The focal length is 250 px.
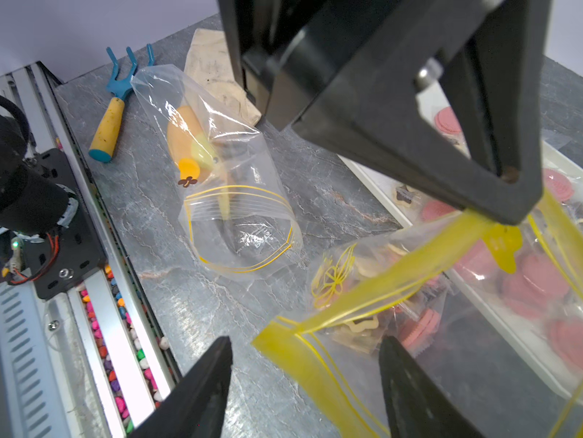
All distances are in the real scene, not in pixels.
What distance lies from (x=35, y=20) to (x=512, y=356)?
0.785 metres

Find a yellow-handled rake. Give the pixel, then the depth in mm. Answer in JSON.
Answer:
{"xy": [111, 121], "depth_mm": 367}

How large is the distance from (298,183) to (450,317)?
0.227 metres

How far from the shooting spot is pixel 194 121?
28.3 centimetres

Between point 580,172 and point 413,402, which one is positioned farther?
point 580,172

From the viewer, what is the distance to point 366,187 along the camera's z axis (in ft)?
1.045

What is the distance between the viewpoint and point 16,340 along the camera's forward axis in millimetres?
276

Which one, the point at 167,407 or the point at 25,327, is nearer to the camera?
the point at 167,407

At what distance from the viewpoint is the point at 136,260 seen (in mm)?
304

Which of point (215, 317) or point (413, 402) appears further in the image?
point (215, 317)

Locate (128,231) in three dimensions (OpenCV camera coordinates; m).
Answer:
(-0.205, 0.014, 0.320)

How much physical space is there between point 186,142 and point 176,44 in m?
0.299

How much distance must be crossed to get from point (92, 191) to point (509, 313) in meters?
0.529

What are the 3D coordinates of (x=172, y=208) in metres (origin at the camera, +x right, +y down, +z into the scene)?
(-0.154, -0.013, 0.328)

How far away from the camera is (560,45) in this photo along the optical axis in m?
0.378

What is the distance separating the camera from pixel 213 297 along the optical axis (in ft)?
0.925

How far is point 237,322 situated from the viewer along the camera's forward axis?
0.270m

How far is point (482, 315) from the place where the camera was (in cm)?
25.5
